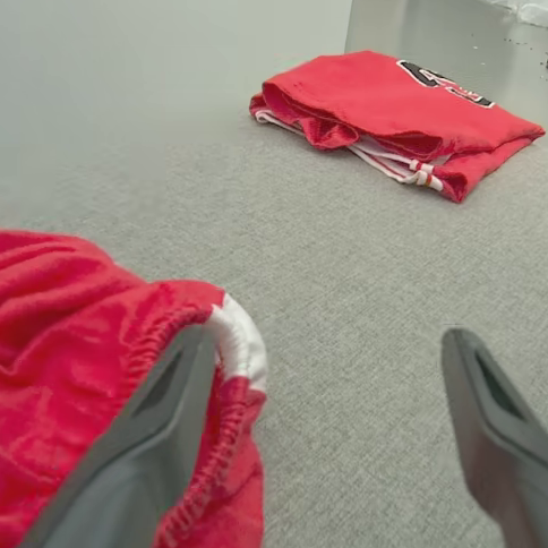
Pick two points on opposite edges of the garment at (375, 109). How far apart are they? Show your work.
Physical size ≈ 17.8 cm
Opposite edges: (284, 72), (503, 162)
Apparent size = √((503 − 284)² + (162 − 72)²) = 237 px
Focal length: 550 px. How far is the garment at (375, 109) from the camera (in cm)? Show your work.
Depth = focal length × physical size / apparent size = 550 × 17.8 / 237 = 41.3 cm
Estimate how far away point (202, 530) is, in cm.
15.0
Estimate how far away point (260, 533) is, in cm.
16.4
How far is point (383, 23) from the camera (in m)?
2.328
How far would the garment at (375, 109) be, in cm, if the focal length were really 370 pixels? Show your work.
Depth = focal length × physical size / apparent size = 370 × 17.8 / 237 = 27.8 cm
